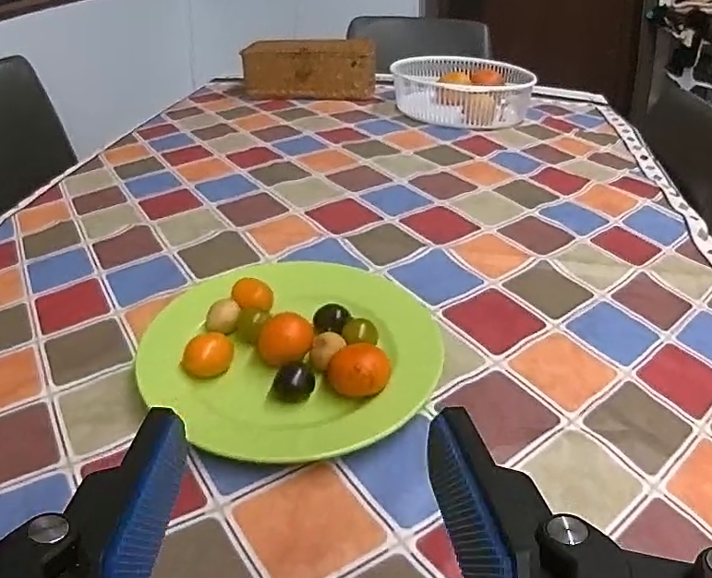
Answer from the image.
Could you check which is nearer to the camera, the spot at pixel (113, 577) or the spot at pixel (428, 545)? The spot at pixel (113, 577) sits closer.
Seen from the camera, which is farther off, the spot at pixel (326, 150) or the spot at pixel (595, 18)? Farther: the spot at pixel (595, 18)
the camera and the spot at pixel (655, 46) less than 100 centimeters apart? No.
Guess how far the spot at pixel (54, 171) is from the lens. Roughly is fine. That's 118 centimeters.
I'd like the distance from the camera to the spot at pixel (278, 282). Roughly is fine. Roughly 48 centimeters from the viewpoint.
